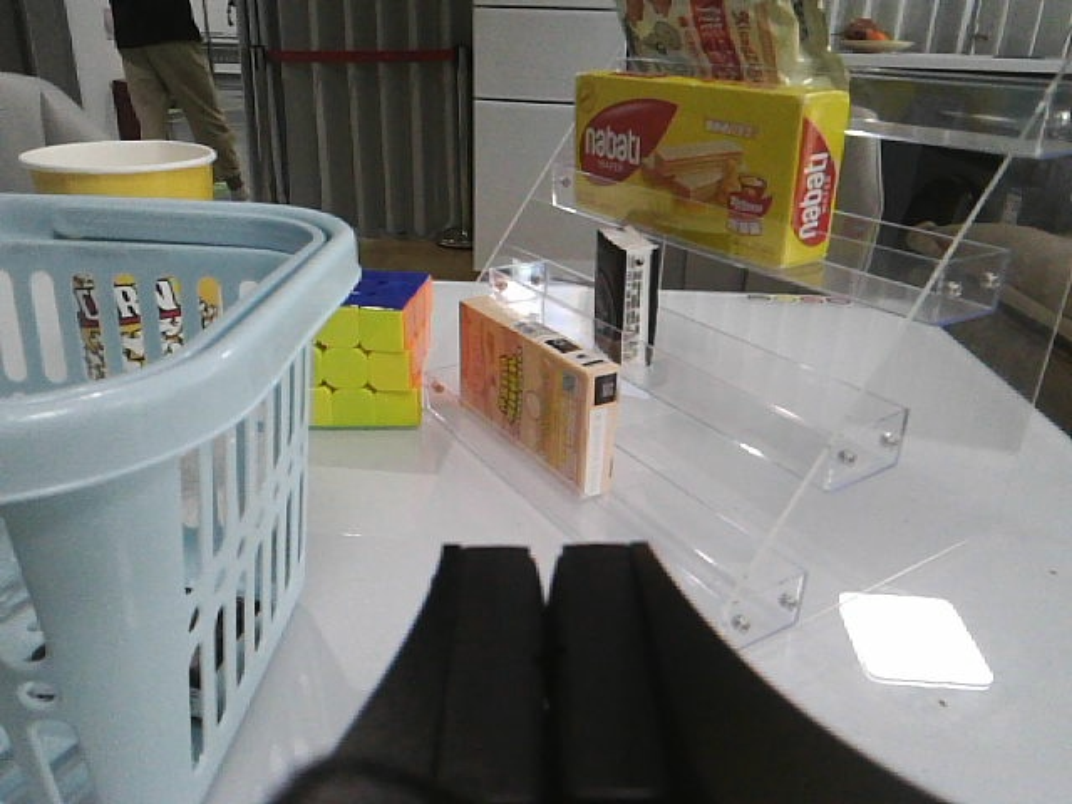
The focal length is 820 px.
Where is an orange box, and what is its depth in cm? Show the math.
Position in the image: (724, 166)
Endpoints: (700, 245), (714, 81)
Size in pixels = √((714 - 700)² + (245 - 81)²) = 165 px
True size ≈ 9.1 cm
Depth = focal length × true size / size in pixels = 820 × 9.1 / 165 = 45.2 cm
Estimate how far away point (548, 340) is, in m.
0.503
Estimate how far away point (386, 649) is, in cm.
37.9
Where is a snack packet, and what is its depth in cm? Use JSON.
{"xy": [727, 41], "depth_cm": 48.6}
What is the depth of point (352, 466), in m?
0.533
